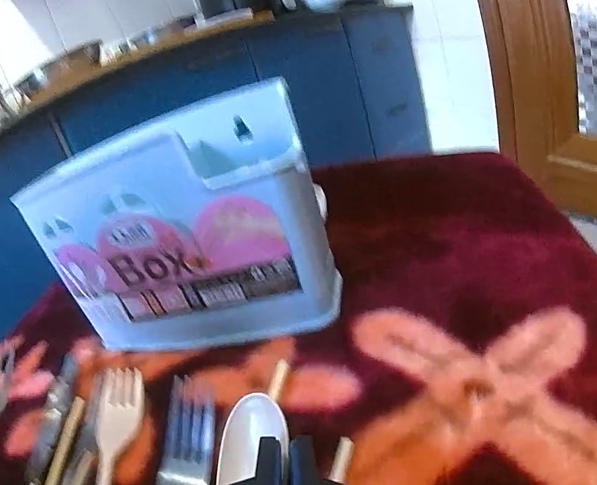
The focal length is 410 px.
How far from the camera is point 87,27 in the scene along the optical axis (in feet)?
3.412

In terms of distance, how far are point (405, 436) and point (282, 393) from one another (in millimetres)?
70

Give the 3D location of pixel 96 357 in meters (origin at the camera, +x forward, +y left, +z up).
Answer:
(0.278, 0.157, -0.082)

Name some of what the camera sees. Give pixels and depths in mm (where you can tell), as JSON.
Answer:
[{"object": "beige fork", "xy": [121, 409], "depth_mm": 205}, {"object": "pale blue utensil box", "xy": [187, 257], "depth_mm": 231}, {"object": "white spoon", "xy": [250, 429]}, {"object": "dark red floral cloth", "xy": [478, 296], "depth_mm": 236}]

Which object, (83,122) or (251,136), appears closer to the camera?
(251,136)

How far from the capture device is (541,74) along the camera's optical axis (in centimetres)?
112.2

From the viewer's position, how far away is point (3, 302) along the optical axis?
58.1cm

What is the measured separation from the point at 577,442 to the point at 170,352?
0.248 metres

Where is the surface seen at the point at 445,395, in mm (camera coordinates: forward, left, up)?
(174, -71, -69)

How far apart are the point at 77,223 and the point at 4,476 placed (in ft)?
0.576

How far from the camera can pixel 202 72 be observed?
819 mm

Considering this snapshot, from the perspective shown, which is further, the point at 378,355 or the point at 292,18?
the point at 292,18

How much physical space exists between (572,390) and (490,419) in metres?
0.049

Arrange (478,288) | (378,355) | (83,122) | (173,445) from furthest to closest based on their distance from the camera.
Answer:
(83,122) → (478,288) → (378,355) → (173,445)

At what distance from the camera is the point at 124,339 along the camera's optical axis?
0.278 meters

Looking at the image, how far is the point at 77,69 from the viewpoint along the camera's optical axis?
0.740 metres

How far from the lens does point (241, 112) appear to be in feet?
0.814

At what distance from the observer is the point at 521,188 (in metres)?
0.353
